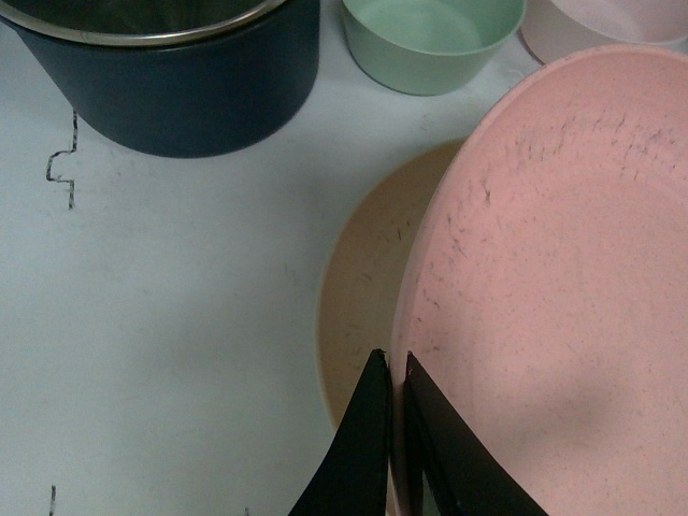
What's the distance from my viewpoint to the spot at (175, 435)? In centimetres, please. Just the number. 19.6
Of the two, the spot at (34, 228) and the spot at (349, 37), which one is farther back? spot at (349, 37)
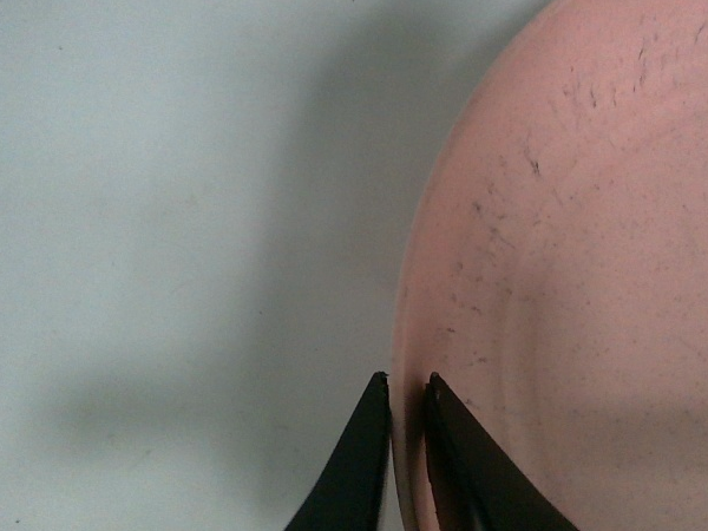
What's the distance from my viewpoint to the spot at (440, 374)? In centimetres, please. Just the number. 10.8
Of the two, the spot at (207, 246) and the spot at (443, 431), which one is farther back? spot at (207, 246)
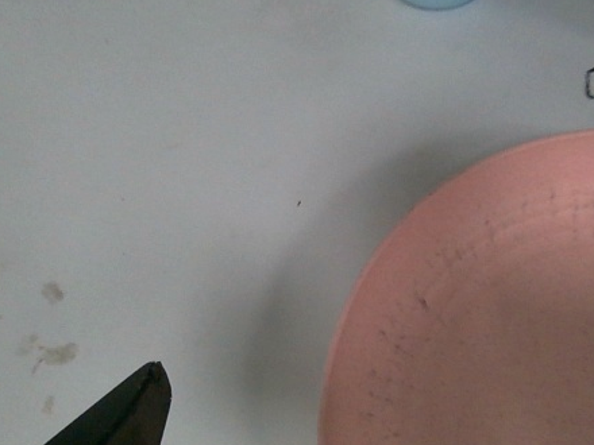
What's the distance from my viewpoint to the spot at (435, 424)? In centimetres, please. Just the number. 19.0
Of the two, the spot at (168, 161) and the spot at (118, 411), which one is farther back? spot at (168, 161)
